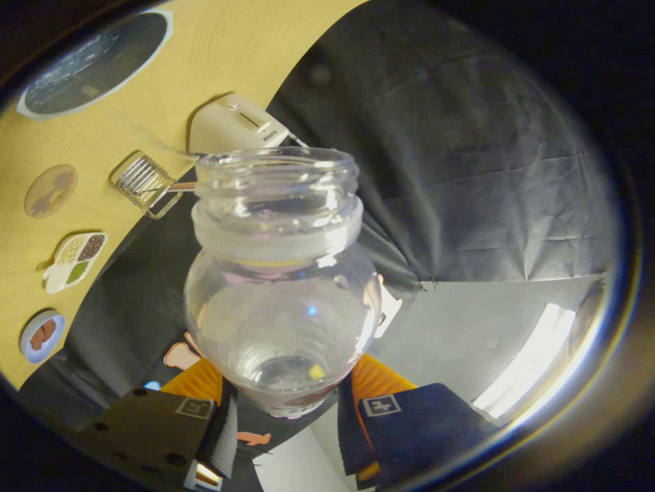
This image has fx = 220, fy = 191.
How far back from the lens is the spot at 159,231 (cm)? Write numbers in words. Fifty-eight centimetres.
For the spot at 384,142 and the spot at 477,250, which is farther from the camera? The spot at 477,250.
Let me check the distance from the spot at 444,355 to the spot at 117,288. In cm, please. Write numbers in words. One hundred seventy-three centimetres.
